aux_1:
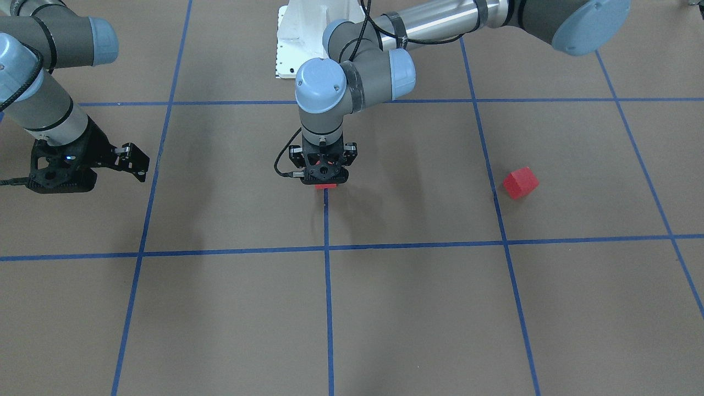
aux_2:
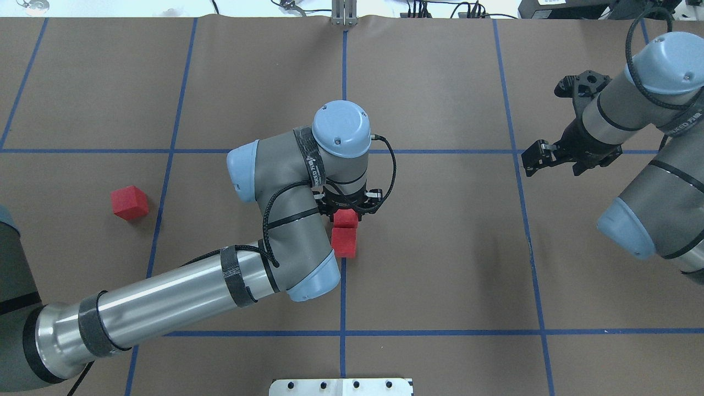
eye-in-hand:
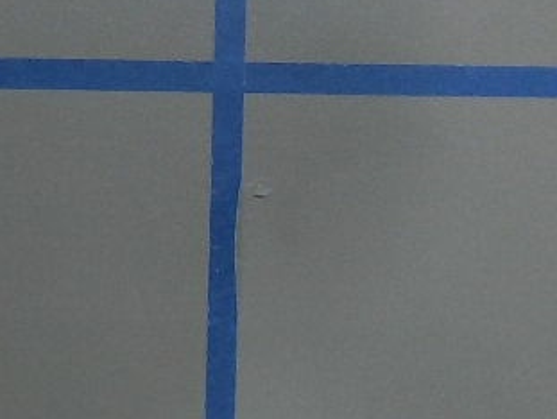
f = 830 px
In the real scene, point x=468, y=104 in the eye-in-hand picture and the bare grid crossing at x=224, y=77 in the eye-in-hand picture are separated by 8.1 cm, point to point.
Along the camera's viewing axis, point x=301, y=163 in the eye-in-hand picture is 27.5 cm out.
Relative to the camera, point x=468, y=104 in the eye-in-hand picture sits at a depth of 28.0 cm.
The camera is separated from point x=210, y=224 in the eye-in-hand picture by 27.3 cm.
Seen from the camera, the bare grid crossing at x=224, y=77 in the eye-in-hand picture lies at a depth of 27.0 cm.
